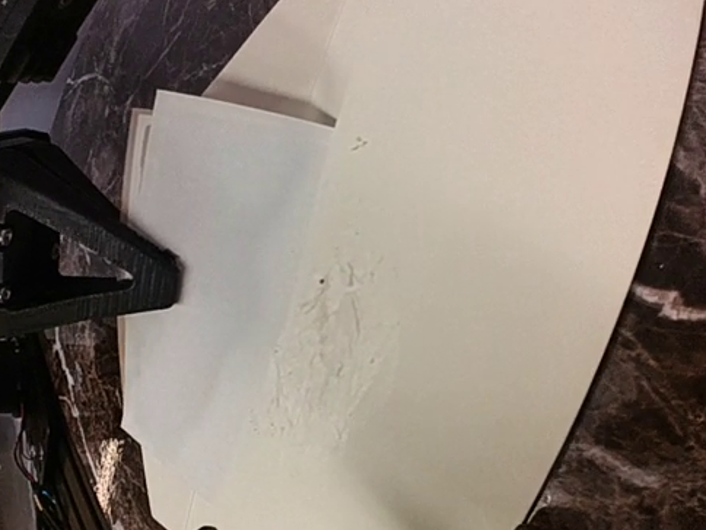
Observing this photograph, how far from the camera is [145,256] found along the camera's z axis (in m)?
0.153

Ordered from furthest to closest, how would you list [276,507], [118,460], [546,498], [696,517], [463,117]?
[118,460], [276,507], [463,117], [546,498], [696,517]

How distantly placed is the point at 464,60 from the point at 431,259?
0.051 meters

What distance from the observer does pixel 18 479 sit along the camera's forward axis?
391 millimetres

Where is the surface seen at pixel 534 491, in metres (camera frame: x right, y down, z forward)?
(0.037, 0.046, 0.090)

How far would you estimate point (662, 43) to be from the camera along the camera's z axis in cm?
8.3

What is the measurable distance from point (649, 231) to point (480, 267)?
0.037 meters

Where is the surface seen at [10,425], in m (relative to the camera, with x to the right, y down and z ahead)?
(-0.365, 0.163, 0.426)

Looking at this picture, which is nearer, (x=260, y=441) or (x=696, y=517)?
(x=696, y=517)

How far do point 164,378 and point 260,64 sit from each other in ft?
0.396

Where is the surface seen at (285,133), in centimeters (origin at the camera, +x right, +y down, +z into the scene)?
(-2.0, -3.9, 14.3)

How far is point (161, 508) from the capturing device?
187 millimetres

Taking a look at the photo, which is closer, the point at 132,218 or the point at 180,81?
the point at 132,218

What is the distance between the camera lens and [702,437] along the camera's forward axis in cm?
7.1

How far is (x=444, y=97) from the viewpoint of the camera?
0.388 feet

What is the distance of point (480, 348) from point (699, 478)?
5.3cm

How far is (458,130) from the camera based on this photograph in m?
0.114

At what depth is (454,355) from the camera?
0.108 m

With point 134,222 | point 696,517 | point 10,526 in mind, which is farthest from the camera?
point 10,526

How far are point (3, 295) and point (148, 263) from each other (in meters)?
0.056

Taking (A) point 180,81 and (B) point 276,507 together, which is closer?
(B) point 276,507

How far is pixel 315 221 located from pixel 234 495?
3.70 inches

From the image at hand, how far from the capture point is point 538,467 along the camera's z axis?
0.090 meters
